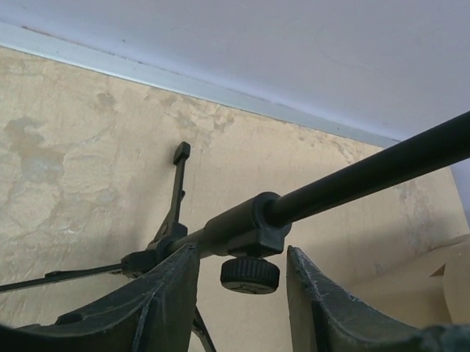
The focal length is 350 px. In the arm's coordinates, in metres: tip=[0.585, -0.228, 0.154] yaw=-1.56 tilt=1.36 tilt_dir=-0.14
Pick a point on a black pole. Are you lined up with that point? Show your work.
Black pole: at (432, 149)
Spot straight below the gripper: (242, 253)
Error right in the picture ~ -0.007 m, ignoring height (the point only appears right of the landing spot because of the viewpoint)
Error up in the picture ~ 0.001 m
Picture right, in the arm's axes = (cos(yaw), sin(yaw)) = (cos(-1.56), sin(-1.56)) = (0.011, -1.000)
Picture up, in the arm's axes = (-sin(yaw), cos(yaw)) = (1.000, 0.011)
Move = error right * picture right + error up * picture up = -0.007 * (0.011, -1.000) + 0.001 * (1.000, 0.011) = (0.001, 0.007) m
Goal = tip + move = (0.585, -0.228) + (0.001, 0.007) = (0.586, -0.221) m
Length of the move = sqrt(0.001**2 + 0.007**2) = 0.007 m
Lined up (within 0.02 m)? 0.007 < 0.02, so yes
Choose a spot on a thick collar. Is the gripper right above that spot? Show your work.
Thick collar: at (245, 226)
Spot straight below the gripper: (242, 253)
Error right in the picture ~ -0.012 m
Error up in the picture ~ 0.003 m
Picture right, in the arm's axes = (cos(yaw), sin(yaw)) = (cos(-1.56), sin(-1.56)) = (0.011, -1.000)
Picture up, in the arm's axes = (-sin(yaw), cos(yaw)) = (1.000, 0.011)
Move = error right * picture right + error up * picture up = -0.012 * (0.011, -1.000) + 0.003 * (1.000, 0.011) = (0.003, 0.012) m
Goal = tip + move = (0.585, -0.228) + (0.003, 0.012) = (0.588, -0.216) m
Length of the move = sqrt(0.003**2 + 0.012**2) = 0.012 m
Lined up (within 0.02 m)? 0.012 < 0.02, so yes
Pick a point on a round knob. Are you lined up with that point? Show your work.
Round knob: at (249, 275)
Spot straight below the gripper: (242, 253)
Error right in the picture ~ -0.009 m, ignoring height (the point only appears right of the landing spot because of the viewpoint)
Error up in the picture ~ -0.015 m
Picture right, in the arm's axes = (cos(yaw), sin(yaw)) = (cos(-1.56), sin(-1.56)) = (0.011, -1.000)
Picture up, in the arm's axes = (-sin(yaw), cos(yaw)) = (1.000, 0.011)
Move = error right * picture right + error up * picture up = -0.009 * (0.011, -1.000) + (-0.015) * (1.000, 0.011) = (-0.015, 0.009) m
Goal = tip + move = (0.585, -0.228) + (-0.015, 0.009) = (0.570, -0.219) m
Length of the move = sqrt((-0.015)**2 + 0.009**2) = 0.017 m
Lined up (within 0.02 m)? 0.017 < 0.02, so yes
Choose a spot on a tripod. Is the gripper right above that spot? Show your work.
Tripod: at (176, 188)
Spot straight below the gripper: (242, 253)
Error right in the picture ~ 0.010 m, ignoring height (the point only appears left of the landing spot because of the viewpoint)
Error up in the picture ~ 0.080 m
Picture right, in the arm's axes = (cos(yaw), sin(yaw)) = (cos(-1.56), sin(-1.56)) = (0.011, -1.000)
Picture up, in the arm's axes = (-sin(yaw), cos(yaw)) = (1.000, 0.011)
Move = error right * picture right + error up * picture up = 0.010 * (0.011, -1.000) + 0.080 * (1.000, 0.011) = (0.080, -0.009) m
Goal = tip + move = (0.585, -0.228) + (0.080, -0.009) = (0.665, -0.237) m
Length of the move = sqrt(0.080**2 + (-0.009)**2) = 0.081 m
Lined up (within 0.02 m)? 0.081 >= 0.02, so no
